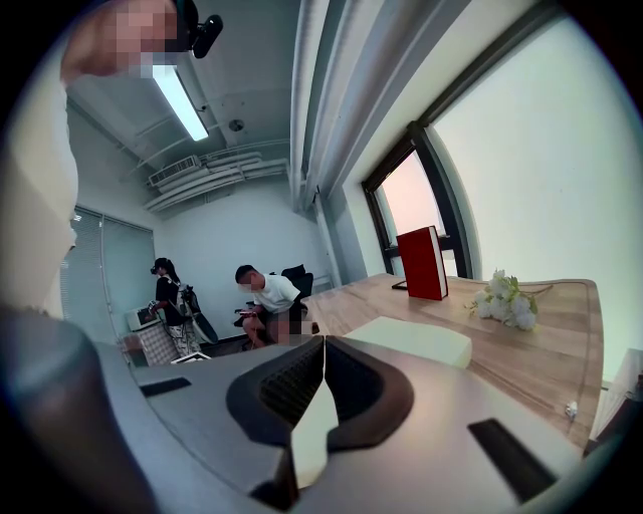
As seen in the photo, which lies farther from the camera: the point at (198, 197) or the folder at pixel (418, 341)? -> The point at (198, 197)
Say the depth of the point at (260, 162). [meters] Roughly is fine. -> 2.16 m
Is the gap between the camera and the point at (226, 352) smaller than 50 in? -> Nope
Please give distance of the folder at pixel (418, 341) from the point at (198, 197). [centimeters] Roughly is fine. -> 365 cm
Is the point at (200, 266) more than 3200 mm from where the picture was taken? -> Nope
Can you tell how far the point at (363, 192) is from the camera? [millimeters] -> 1720 mm
